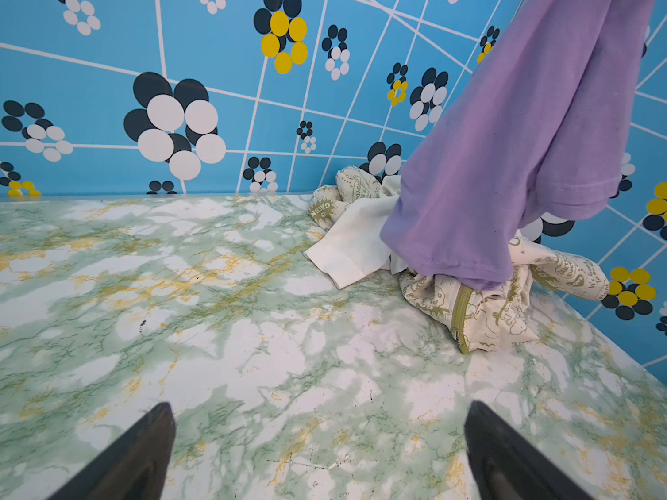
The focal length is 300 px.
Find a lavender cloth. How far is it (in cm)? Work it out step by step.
Pixel: (519, 155)
Endpoints: (467, 85), (612, 194)
Apparent span = sqrt((612 - 467)^2 + (194 - 85)^2) = 181 px
Actual span: about 18.6 cm
Distance = focal length * actual span / apparent span = 300 * 18.6 / 181 = 30.8 cm
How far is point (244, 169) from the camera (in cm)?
63.4
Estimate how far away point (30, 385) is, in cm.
28.3
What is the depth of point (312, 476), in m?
0.29
